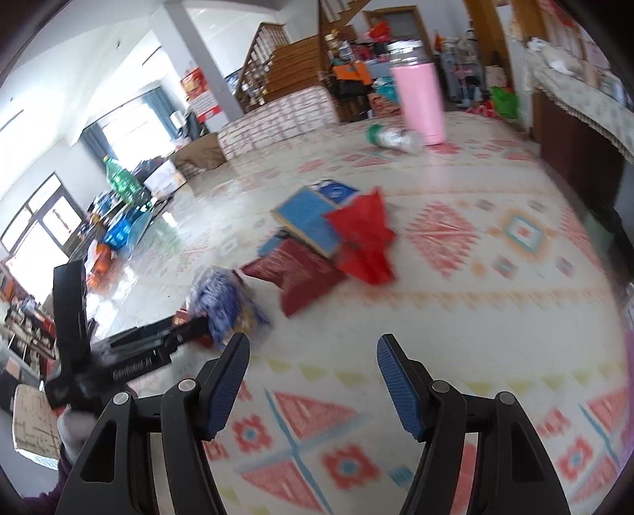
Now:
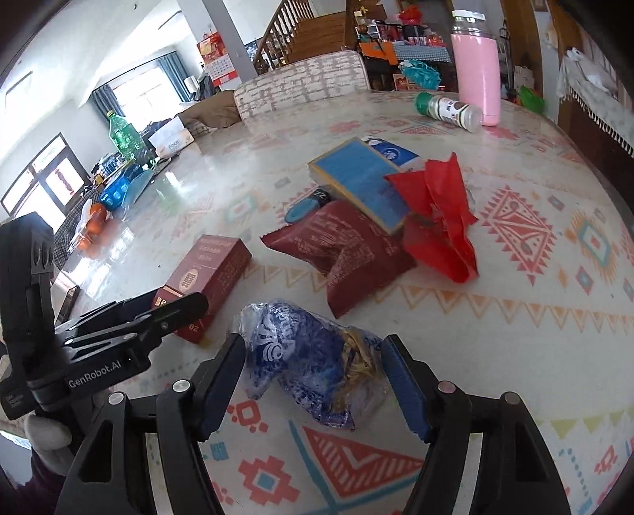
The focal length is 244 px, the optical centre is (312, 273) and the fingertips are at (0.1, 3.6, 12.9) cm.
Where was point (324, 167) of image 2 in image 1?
[282, 213]
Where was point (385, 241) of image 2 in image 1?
[318, 265]
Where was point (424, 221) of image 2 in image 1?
[353, 244]
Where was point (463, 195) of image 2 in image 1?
[382, 220]
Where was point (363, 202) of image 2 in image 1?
[308, 237]
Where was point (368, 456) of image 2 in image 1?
[315, 408]
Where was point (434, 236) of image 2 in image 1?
[360, 254]
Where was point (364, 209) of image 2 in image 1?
[309, 242]
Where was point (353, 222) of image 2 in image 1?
[295, 254]
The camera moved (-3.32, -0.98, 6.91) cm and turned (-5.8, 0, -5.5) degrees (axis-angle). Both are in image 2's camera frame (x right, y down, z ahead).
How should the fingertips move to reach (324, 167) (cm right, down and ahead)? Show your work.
In image 1: (282, 213)
Lens distortion: small
With the camera's turn undone = (282, 213) rotated by (5.8, 0, 5.5) degrees = (288, 183)
Parallax in x = 288 - 324 = -36 px
Pixels from centre = 288 - 312 = -24 px
Depth = (focal length * move right - pixels from centre * move ahead) / parallax = (244 * (-3.32) - (-24) * 6.91) / (-36) = (-810.08 - (-165.84)) / (-36) = -644.24 / (-36) = 17.9 cm
Right of the camera ~ 0.9 cm
Down from the camera ~ -8.3 cm
From the fingertips = (right, down, depth) - fingertips = (0.9, -8.3, 17.9) - (0.1, 3.6, 12.9) = (0.8, -11.9, 5.0) cm
Between the fingers? no
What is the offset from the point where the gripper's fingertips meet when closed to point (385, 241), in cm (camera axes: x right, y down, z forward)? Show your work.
In image 1: (318, 265)
Lens distortion: small
With the camera's turn undone = (318, 265) rotated by (5.8, 0, 5.5) degrees = (320, 241)
Parallax in x = 320 - 385 = -65 px
Pixels from centre = 320 - 312 = 8 px
Depth = (focal length * move right - pixels from centre * move ahead) / parallax = (244 * (-3.32) - 8 * 6.91) / (-65) = (-810.08 - 55.28) / (-65) = -865.36 / (-65) = 13.3 cm
Right of the camera = (x - centre x) * depth / focal length = (385 - 312) * 13.3 / 244 = 4.0 cm
Down from the camera = (y - centre y) * depth / focal length = (241 - 273) * 13.3 / 244 = -1.7 cm
From the fingertips = (right, down, depth) - fingertips = (4.0, -1.7, 13.3) - (0.1, 3.6, 12.9) = (3.9, -5.3, 0.4) cm
Between the fingers? no
